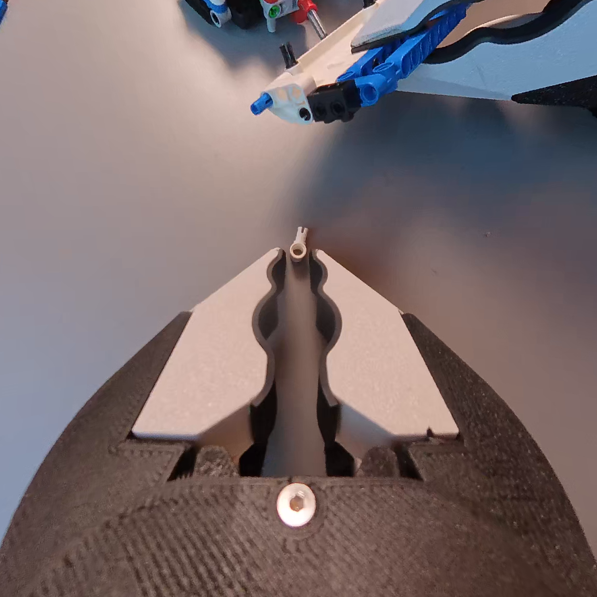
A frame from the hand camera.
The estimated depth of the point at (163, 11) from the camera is 16.6cm.
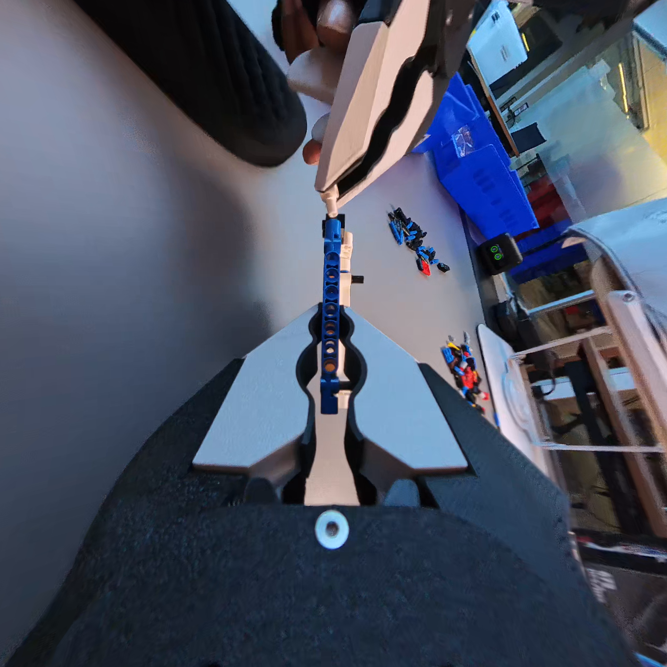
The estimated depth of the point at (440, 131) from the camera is 46.0cm.
